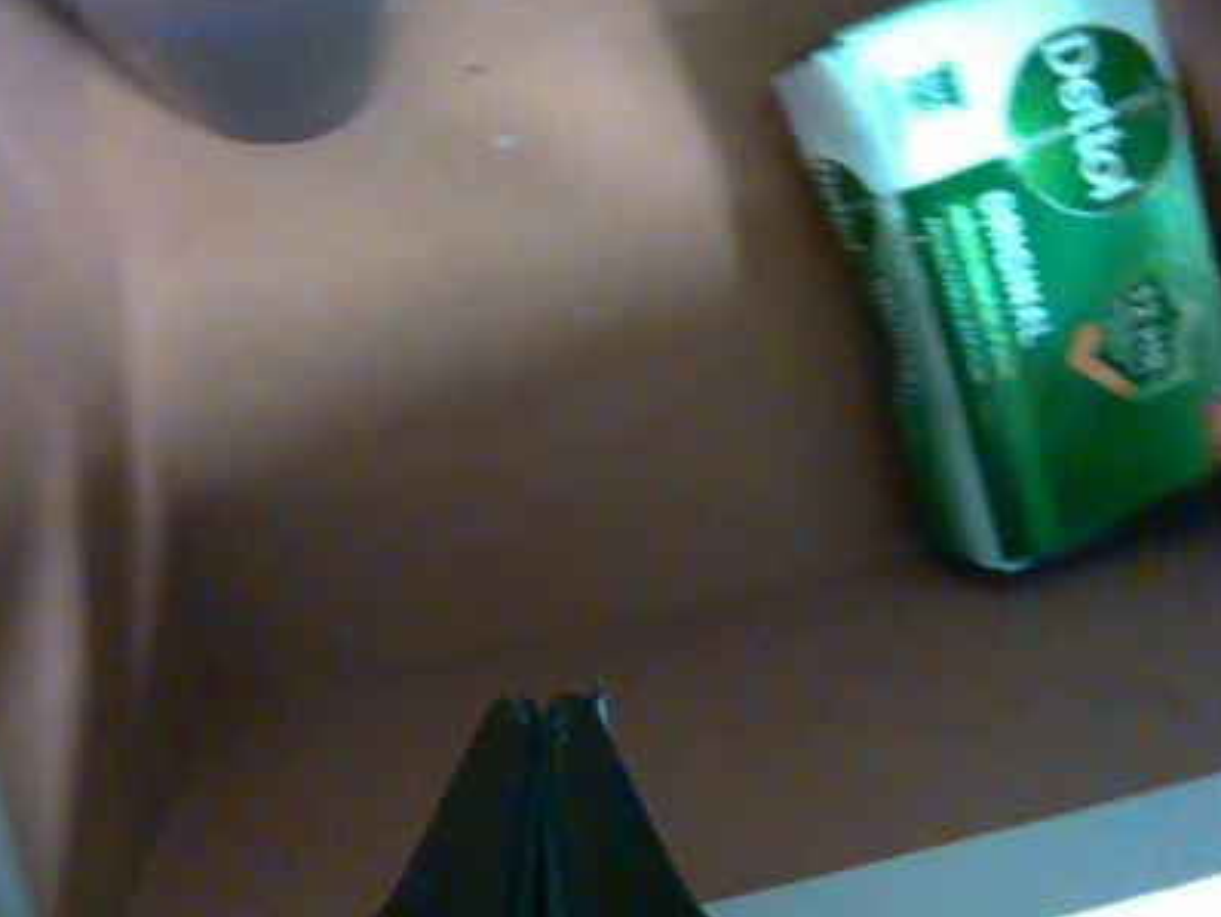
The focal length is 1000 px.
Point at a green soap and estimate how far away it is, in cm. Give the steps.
Position in the image: (989, 105)
Opposite edges: (878, 315), (1202, 201)
Span in the image = √((1202 - 878)² + (315 - 201)²) = 343 px
True span ≈ 5.4 cm
Depth = focal length · true span / span in the image = 1000 · 5.4 / 343 = 15.7 cm
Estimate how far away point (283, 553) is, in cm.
17.1
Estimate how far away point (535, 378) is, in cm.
17.3
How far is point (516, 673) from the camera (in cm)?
16.8
